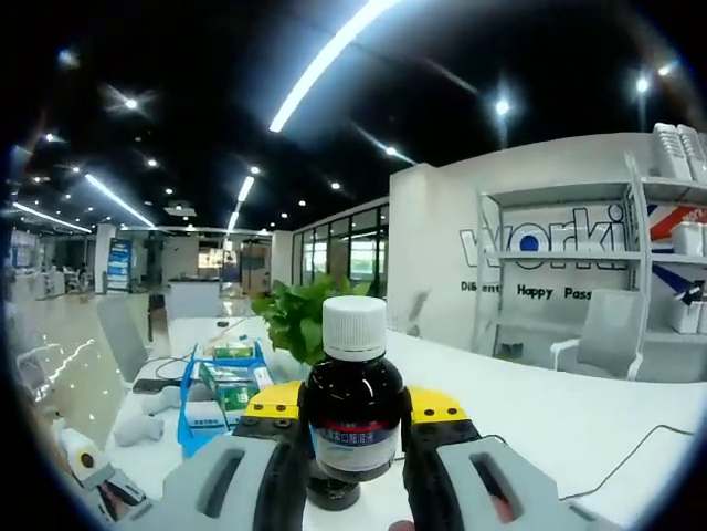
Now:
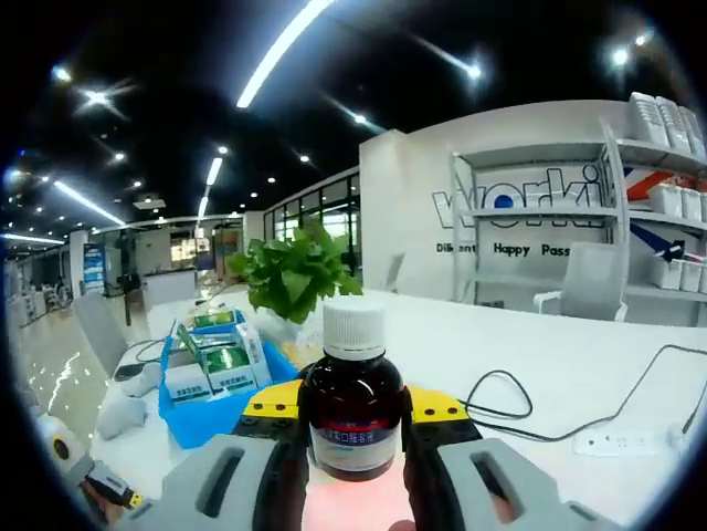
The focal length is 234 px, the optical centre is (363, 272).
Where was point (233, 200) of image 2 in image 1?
[263, 218]
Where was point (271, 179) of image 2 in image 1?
[302, 202]
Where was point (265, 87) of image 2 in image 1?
[297, 114]
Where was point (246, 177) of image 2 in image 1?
[277, 197]
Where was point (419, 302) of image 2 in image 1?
[434, 349]
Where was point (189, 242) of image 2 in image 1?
[217, 252]
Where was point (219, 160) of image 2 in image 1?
[250, 179]
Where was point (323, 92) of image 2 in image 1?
[353, 122]
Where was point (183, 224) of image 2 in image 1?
[213, 234]
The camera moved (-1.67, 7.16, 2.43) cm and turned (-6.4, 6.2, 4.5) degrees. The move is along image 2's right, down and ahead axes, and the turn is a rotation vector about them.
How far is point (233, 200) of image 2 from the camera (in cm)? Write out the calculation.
Same point in image 1: (263, 218)
Lens distortion: too large to triangulate
Depth ≈ 574.9 cm
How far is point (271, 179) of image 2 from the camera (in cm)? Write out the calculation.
Same point in image 1: (302, 202)
Lens distortion: too large to triangulate
Depth ≈ 486.6 cm
